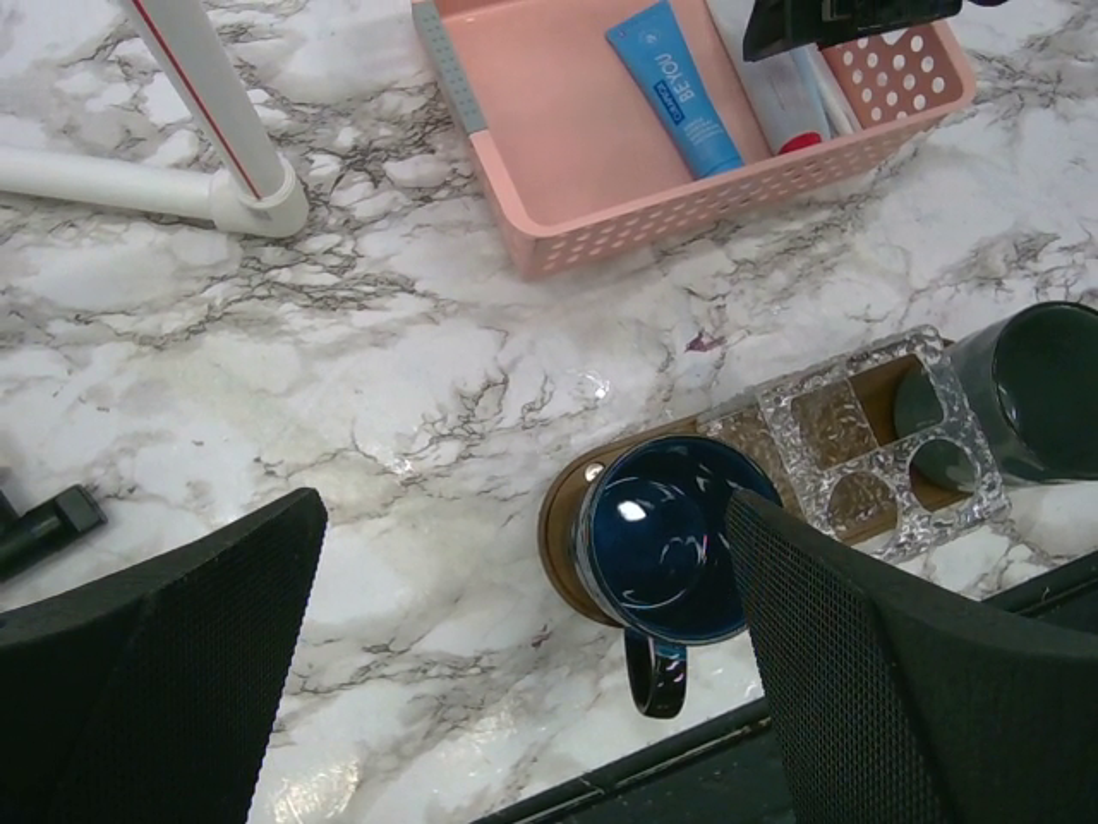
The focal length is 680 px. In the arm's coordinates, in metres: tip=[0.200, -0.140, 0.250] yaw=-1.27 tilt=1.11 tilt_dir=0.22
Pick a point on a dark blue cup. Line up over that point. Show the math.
Dark blue cup: pixel (649, 545)
Going straight down, the gripper lands at: (481, 550)
Offset right in the image: about 0.088 m
Offset up in the image: about 0.002 m
Image right, in the arm's axes = (cos(yaw), sin(yaw)) = (cos(-1.27), sin(-1.27)) = (0.296, -0.955)
Image up, in the arm's axes = (-sin(yaw), cos(yaw)) = (0.955, 0.296)
Move = offset right * image right + offset up * image up = 0.088 * (0.296, -0.955) + 0.002 * (0.955, 0.296) = (0.028, -0.083) m
New position = tip + move = (0.200, -0.140) + (0.028, -0.083) = (0.228, -0.223) m
Length of the move = sqrt(0.028^2 + (-0.083)^2) = 0.088 m
Lined up already (within 0.02 m)? 0.088 >= 0.02, so no
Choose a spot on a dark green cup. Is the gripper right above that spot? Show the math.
Dark green cup: pixel (1026, 369)
Going straight down, the gripper lands at: (481, 550)
Offset right in the image: about 0.306 m
Offset up in the image: about 0.099 m
Image right, in the arm's axes = (cos(yaw), sin(yaw)) = (cos(-1.27), sin(-1.27)) = (0.296, -0.955)
Image up, in the arm's axes = (-sin(yaw), cos(yaw)) = (0.955, 0.296)
Move = offset right * image right + offset up * image up = 0.306 * (0.296, -0.955) + 0.099 * (0.955, 0.296) = (0.185, -0.263) m
New position = tip + move = (0.200, -0.140) + (0.185, -0.263) = (0.385, -0.403) m
Length of the move = sqrt(0.185^2 + (-0.263)^2) = 0.322 m
Lined up (within 0.02 m)? 0.322 >= 0.02, so no
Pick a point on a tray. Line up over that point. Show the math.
Tray: pixel (585, 179)
Going straight down, the gripper lands at: (481, 550)
Offset right in the image: about 0.061 m
Offset up in the image: about 0.233 m
Image right, in the arm's axes = (cos(yaw), sin(yaw)) = (cos(-1.27), sin(-1.27)) = (0.296, -0.955)
Image up, in the arm's axes = (-sin(yaw), cos(yaw)) = (0.955, 0.296)
Move = offset right * image right + offset up * image up = 0.061 * (0.296, -0.955) + 0.233 * (0.955, 0.296) = (0.241, 0.011) m
New position = tip + move = (0.200, -0.140) + (0.241, 0.011) = (0.441, -0.129) m
Length of the move = sqrt(0.241^2 + 0.011^2) = 0.241 m
Lined up already (within 0.02 m)? 0.241 >= 0.02, so no
